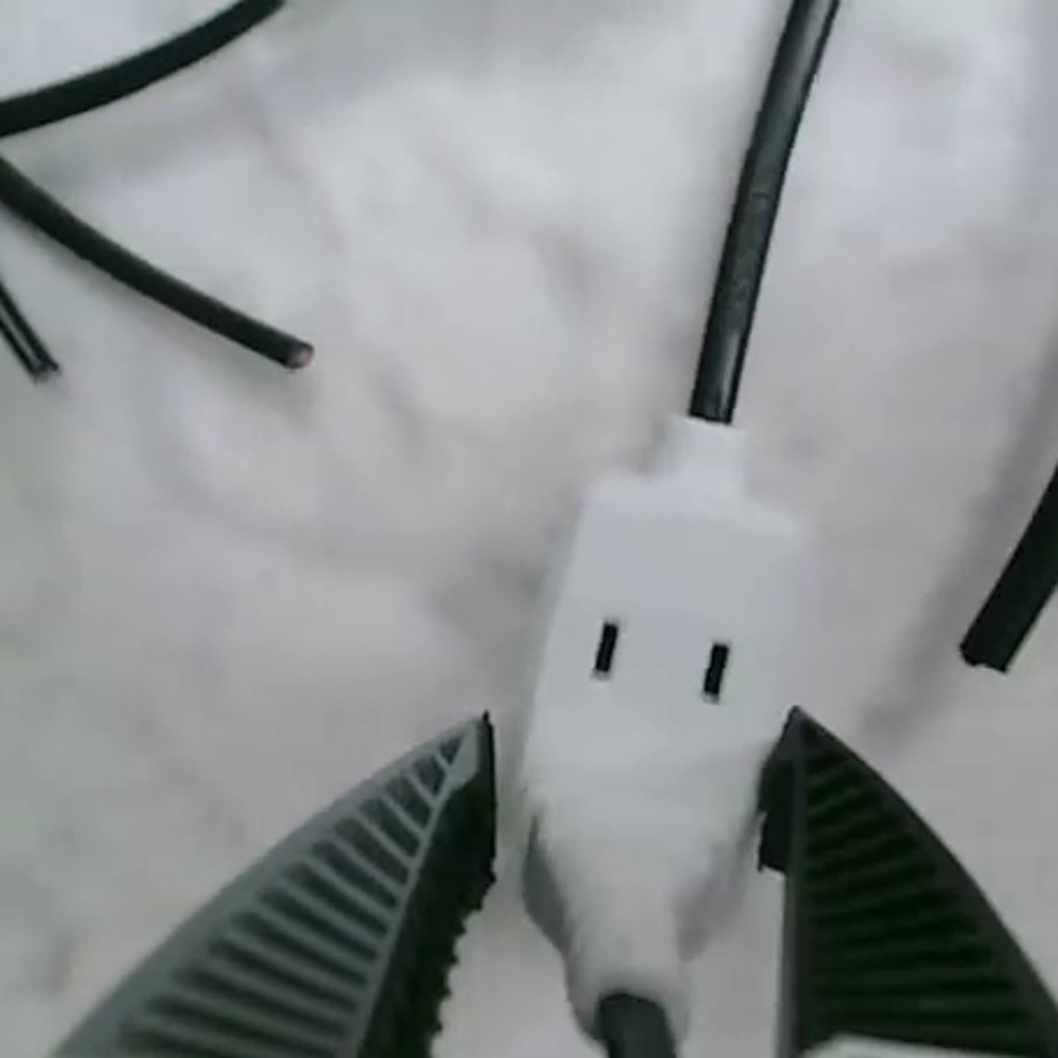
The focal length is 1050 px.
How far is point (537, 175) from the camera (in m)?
0.12
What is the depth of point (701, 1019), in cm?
14.3
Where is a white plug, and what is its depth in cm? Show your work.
Position in the image: (674, 667)
Edges: (623, 991), (712, 425)
Size in pixels = √((712 - 623)² + (991 - 425)²) = 573 px
Physical size ≈ 5.8 cm
Depth = focal length · physical size / size in pixels = 1050 · 5.8 / 573 = 10.6 cm
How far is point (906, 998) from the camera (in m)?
0.08
